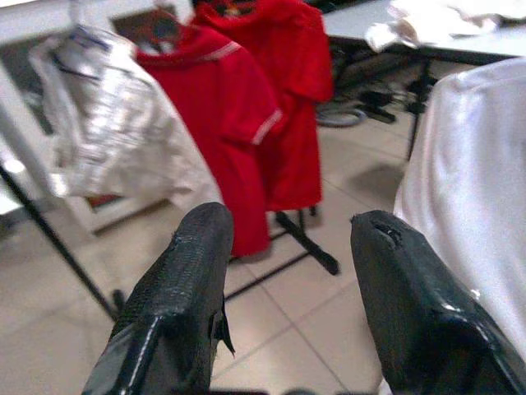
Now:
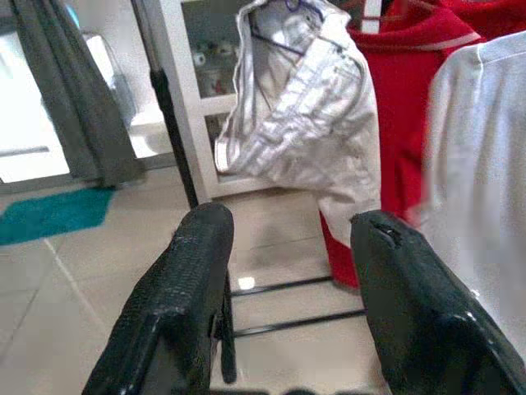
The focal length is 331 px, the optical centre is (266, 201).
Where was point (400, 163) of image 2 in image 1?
[224, 150]
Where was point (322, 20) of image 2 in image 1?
[109, 52]
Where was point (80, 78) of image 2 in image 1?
out of view
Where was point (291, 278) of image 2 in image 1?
hidden
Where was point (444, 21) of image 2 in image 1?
[211, 38]
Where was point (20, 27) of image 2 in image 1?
out of view
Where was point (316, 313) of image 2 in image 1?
hidden
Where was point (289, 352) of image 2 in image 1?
hidden
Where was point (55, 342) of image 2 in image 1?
out of view
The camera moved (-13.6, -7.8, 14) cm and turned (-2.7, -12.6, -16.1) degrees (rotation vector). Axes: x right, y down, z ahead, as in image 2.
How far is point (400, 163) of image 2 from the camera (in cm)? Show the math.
Match in image 1: (224, 150)
Lens distortion: small
Corrected for the turn = (224, 150) rotated by (2.7, 12.6, 16.1) degrees = (314, 134)
Disparity in x = 314 − 400 = -86 px
Pixels from centre = 314 − 266 = 48 px
Depth = (focal length × move right − pixels from centre × move ahead) / disparity = (331 × (-13.6) − 48 × 14) / (-86) = (-4501.6 − 672) / (-86) = -5173.6 / (-86) = 60.2 cm
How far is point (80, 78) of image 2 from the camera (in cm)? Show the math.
Match in image 1: out of view, so can't triangulate
Depth by eye ≈ 119.7 cm
